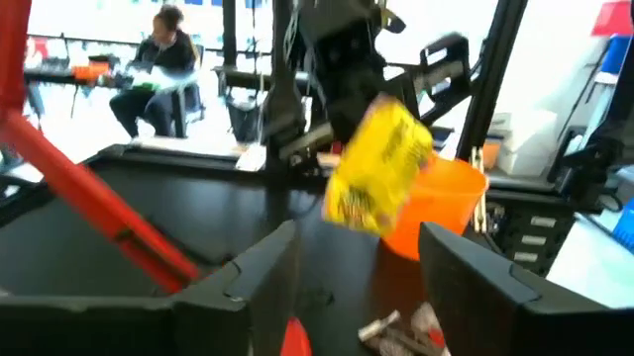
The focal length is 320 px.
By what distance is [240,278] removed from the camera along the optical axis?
6.6 cm

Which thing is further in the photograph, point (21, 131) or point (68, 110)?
point (68, 110)

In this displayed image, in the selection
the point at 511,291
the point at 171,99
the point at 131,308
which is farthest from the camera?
the point at 171,99

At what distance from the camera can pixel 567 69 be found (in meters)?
2.74

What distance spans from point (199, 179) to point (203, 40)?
2711 millimetres

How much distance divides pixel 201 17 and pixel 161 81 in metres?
1.24

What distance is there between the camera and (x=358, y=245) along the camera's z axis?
1.545 feet

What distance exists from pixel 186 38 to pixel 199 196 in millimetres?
2381

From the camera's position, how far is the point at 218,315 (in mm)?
47

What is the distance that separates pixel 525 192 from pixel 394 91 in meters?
0.55

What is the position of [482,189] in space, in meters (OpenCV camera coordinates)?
(0.209, 0.010, 0.410)

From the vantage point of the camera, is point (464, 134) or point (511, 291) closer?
point (511, 291)

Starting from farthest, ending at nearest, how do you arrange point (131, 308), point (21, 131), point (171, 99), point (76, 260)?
point (171, 99) > point (76, 260) > point (21, 131) > point (131, 308)

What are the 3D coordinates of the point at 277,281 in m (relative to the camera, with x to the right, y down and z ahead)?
(-0.010, 0.024, 0.076)

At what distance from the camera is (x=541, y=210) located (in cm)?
61.7

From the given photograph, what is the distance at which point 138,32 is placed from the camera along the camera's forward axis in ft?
9.56

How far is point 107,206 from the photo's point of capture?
220 millimetres

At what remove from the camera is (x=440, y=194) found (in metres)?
0.39

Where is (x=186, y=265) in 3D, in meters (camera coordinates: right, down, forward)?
(-0.098, 0.062, 0.236)

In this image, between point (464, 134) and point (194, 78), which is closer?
point (464, 134)

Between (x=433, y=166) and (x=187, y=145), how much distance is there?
543 mm

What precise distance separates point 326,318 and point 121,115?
8.511ft

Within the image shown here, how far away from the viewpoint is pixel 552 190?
65.8 centimetres
